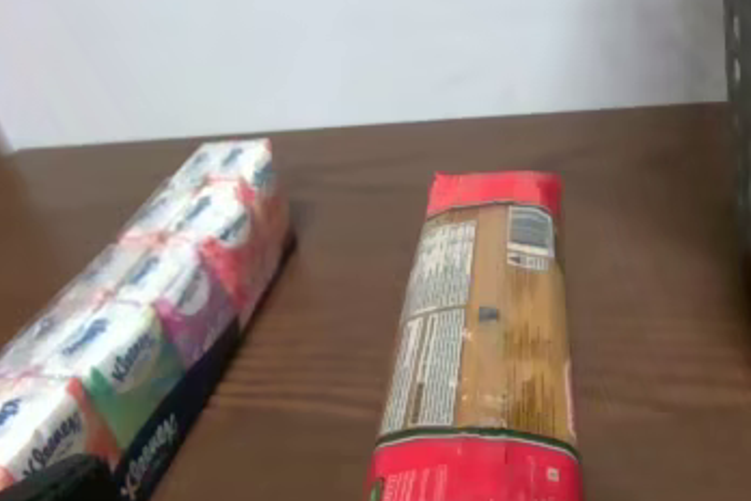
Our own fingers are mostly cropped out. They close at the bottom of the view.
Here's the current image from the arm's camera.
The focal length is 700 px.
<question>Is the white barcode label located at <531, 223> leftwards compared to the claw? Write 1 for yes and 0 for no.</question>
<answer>0</answer>
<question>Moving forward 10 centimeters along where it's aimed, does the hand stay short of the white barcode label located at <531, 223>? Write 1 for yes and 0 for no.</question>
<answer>1</answer>
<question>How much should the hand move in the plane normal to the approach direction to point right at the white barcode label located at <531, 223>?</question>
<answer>3.9 centimeters right; 9.8 centimeters down</answer>
